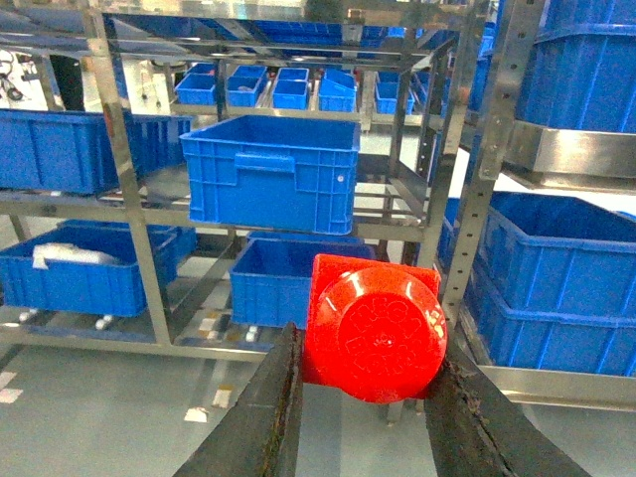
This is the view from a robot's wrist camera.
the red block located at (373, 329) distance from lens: 78 mm.
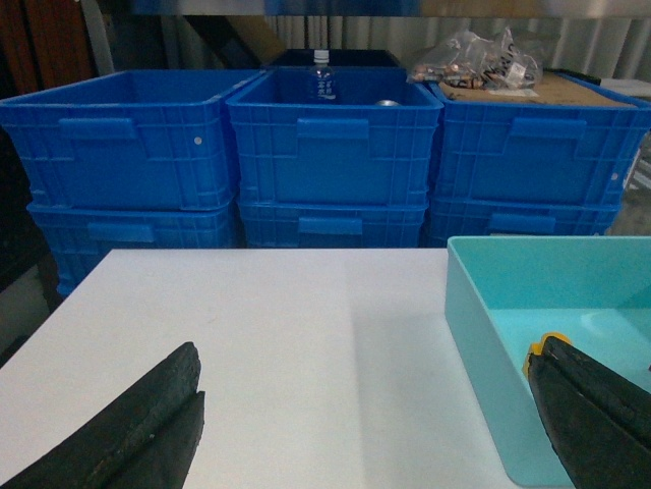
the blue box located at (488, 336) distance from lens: 342 mm.
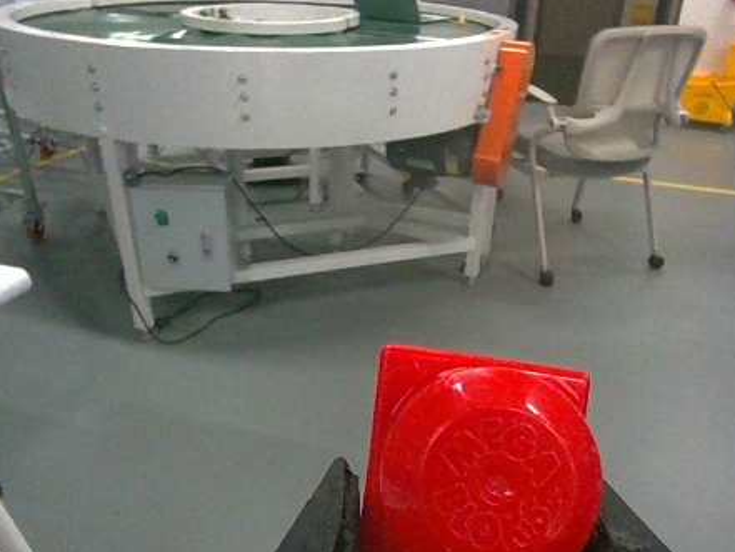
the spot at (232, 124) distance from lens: 1684 mm.
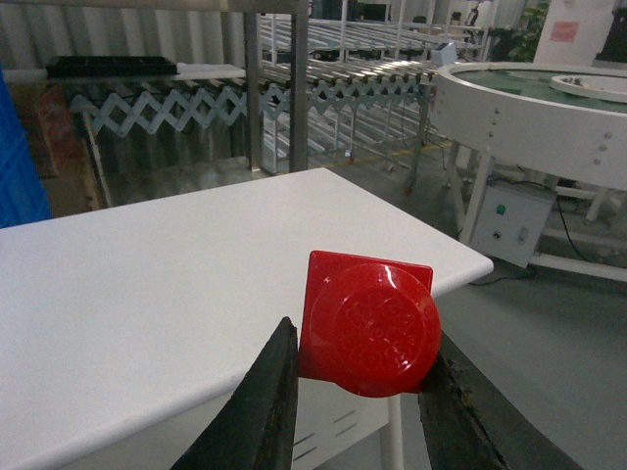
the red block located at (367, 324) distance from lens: 80 mm.
